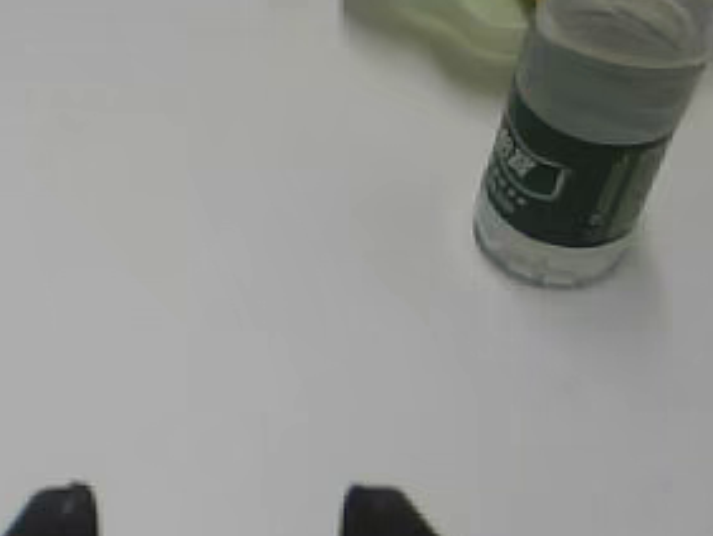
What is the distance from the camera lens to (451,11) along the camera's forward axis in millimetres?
567

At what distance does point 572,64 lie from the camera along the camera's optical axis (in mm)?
411

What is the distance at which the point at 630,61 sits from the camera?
40.3 centimetres

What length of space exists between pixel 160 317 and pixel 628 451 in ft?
0.553

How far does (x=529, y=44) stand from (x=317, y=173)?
0.402 feet

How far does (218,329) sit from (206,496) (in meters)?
0.071

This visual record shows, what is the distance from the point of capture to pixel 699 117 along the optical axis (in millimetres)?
571

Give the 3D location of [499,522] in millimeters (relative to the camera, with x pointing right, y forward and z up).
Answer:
(45, 414, -82)

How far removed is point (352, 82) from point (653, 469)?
21.9cm

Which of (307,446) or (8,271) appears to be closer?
(307,446)

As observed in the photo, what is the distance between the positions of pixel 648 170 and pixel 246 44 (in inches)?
8.17

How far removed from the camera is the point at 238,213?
0.494 metres

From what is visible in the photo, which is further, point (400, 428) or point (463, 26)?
point (463, 26)

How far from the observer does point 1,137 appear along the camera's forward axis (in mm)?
508

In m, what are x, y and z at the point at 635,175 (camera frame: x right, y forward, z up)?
(0.094, 0.442, 0.032)

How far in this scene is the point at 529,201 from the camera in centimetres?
45.3

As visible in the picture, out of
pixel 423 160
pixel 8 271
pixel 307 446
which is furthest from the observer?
pixel 423 160

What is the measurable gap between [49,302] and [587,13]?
0.694 ft

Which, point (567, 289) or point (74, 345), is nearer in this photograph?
point (74, 345)

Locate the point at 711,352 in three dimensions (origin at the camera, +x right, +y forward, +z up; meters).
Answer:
(0.127, 0.477, -0.031)

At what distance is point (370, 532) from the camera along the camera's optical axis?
10.8 centimetres

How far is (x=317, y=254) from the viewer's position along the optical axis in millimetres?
485

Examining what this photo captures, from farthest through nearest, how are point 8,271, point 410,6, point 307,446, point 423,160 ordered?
point 410,6, point 423,160, point 8,271, point 307,446
